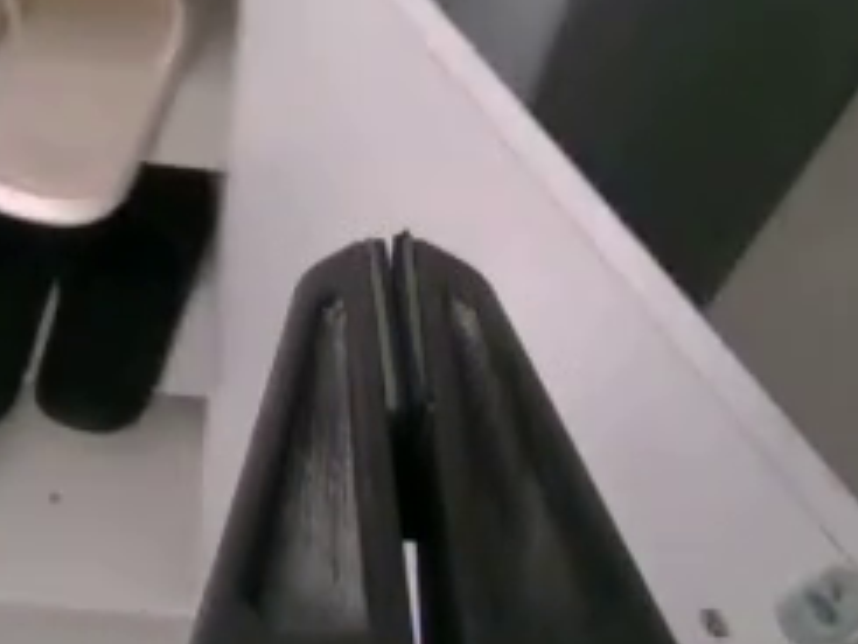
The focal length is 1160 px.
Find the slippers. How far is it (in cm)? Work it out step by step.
Position in the image: (75, 82)
Opposite edges: (4, 33), (185, 57)
Span in pixels = sqrt((185 - 4)^2 + (57 - 33)^2) = 183 px
Real span ≈ 9.2 cm
Depth = focal length * real span / span in pixels = 1160 * 9.2 / 183 = 58.3 cm
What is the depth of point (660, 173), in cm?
61.2
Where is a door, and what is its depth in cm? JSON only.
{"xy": [702, 414], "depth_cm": 26.3}
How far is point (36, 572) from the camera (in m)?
0.96
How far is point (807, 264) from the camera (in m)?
0.52
